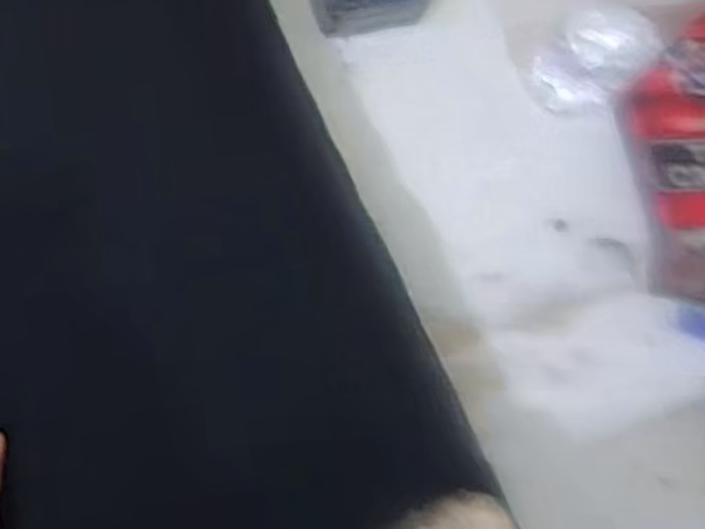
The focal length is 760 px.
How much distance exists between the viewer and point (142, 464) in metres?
0.570

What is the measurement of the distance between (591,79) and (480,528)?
45.2cm

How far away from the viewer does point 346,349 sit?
587 mm

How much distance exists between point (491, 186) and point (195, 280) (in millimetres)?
336

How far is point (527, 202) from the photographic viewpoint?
790 millimetres

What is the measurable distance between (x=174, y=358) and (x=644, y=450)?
16.43 inches

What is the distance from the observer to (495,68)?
831 millimetres

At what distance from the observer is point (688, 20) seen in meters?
0.859

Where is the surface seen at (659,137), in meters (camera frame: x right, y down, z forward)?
(0.290, -0.131, 0.816)

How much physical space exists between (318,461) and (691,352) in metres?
0.371

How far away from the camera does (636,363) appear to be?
768 mm

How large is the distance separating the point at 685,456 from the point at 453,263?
0.785ft

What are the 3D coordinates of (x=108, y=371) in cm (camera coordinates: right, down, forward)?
(-18.5, 8.0, 56.9)

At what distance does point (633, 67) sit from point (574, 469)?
37.2 centimetres

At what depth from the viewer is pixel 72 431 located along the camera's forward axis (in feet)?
1.837

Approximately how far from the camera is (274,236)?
0.581 m

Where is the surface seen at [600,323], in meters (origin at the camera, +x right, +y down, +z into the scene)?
(0.212, 0.045, 0.770)

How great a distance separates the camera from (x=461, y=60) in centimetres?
82.9
